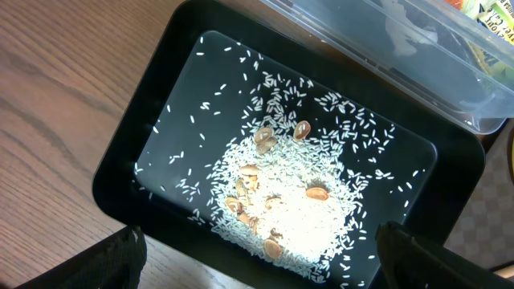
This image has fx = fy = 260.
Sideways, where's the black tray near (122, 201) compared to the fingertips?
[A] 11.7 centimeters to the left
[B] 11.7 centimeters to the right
A

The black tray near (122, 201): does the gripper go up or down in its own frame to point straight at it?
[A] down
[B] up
A

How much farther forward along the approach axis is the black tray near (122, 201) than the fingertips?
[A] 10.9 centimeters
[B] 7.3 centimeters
A

